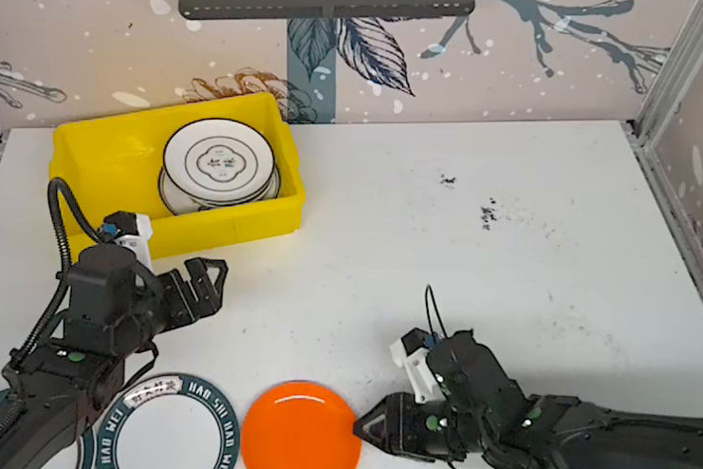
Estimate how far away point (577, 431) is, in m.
0.61
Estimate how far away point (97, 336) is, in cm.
66.9
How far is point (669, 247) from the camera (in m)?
1.09
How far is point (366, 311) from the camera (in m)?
1.01
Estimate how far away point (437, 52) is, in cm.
119.6
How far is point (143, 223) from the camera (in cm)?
81.0
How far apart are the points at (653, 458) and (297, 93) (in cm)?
85.4
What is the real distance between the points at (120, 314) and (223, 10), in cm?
45.7
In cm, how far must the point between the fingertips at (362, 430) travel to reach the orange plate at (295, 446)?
8.7
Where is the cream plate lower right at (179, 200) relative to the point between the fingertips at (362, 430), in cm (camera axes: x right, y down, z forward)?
-26.5, -28.3, 24.6
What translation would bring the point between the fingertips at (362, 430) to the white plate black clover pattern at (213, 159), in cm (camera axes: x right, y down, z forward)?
-21.3, -35.1, 26.9
